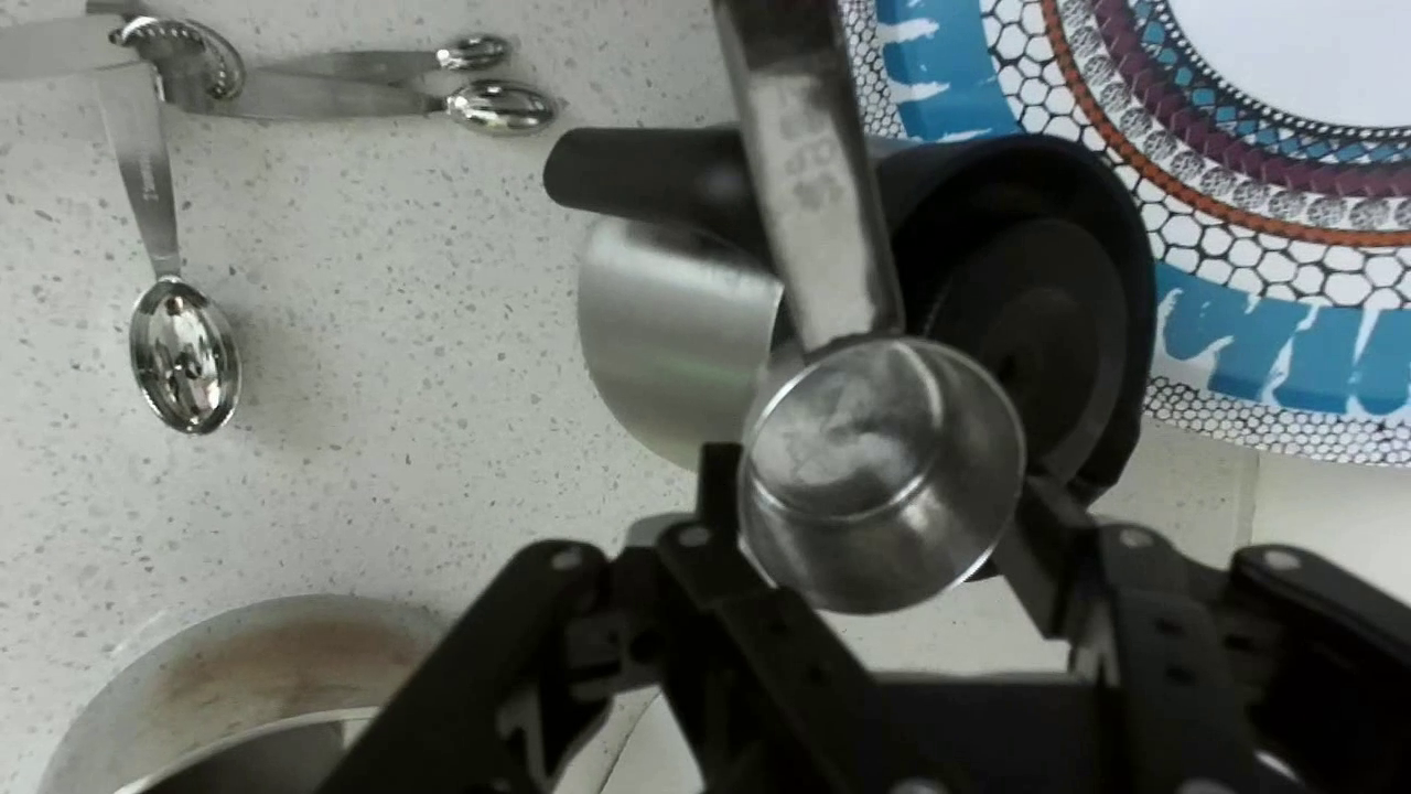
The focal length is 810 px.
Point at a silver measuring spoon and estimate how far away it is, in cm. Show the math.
Location: (179, 338)
Edge pixels: (104, 70), (205, 433)
Apparent span = √((205 − 104)² + (433 − 70)²) = 377 px
True span ≈ 11.5 cm
Depth = focal length × true span ÷ apparent span = 810 × 11.5 ÷ 377 = 24.7 cm
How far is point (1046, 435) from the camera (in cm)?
23.5
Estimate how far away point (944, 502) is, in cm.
16.6
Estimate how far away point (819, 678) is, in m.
0.086
